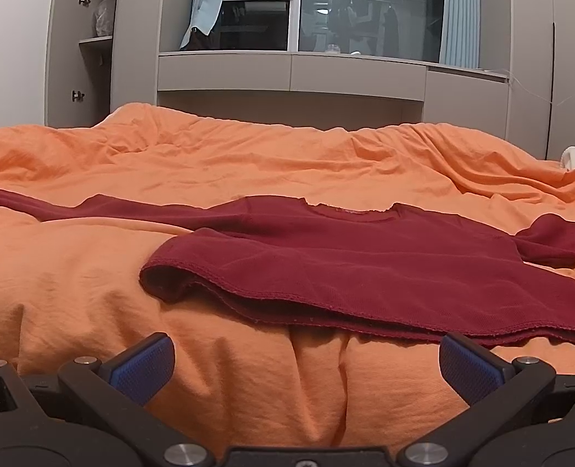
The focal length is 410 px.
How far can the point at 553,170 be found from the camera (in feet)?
3.057

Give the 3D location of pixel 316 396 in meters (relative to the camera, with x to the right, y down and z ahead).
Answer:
(0.015, 0.086, 0.205)

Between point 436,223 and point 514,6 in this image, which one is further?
point 514,6

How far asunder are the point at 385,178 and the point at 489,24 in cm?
175.9

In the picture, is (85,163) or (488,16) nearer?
(85,163)

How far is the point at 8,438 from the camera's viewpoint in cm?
5.5

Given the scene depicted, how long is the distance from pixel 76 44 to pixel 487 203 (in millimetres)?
2224

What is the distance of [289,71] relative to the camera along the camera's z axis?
1931mm

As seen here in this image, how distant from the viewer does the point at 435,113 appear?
193.1 cm

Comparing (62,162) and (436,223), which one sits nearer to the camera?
(436,223)

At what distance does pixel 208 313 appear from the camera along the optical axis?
233 millimetres

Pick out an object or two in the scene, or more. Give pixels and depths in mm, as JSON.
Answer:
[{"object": "orange bedspread", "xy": [27, 286], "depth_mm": 202}]

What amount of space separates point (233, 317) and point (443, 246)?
0.381 meters

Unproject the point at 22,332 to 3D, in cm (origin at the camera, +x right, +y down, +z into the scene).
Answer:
(-14.2, 5.2, 18.2)

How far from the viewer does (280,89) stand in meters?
1.962

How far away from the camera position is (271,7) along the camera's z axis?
2522mm

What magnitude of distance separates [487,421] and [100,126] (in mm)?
1355

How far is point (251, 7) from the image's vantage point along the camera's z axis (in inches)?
99.81
